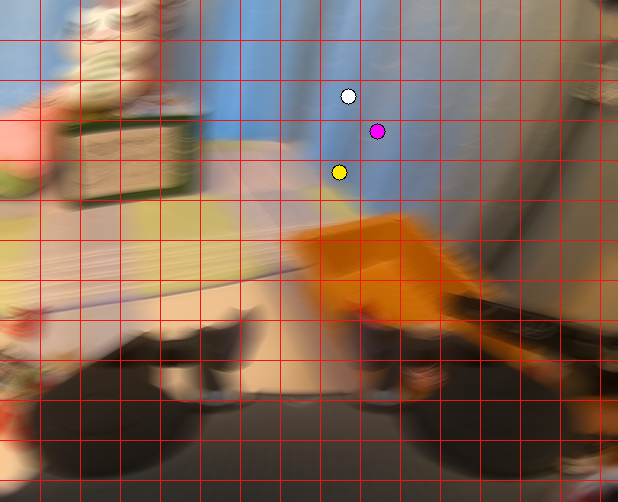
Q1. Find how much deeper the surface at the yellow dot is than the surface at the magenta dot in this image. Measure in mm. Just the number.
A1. 119

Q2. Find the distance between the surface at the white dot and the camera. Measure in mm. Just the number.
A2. 715

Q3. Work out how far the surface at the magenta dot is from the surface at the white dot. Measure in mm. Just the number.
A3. 125

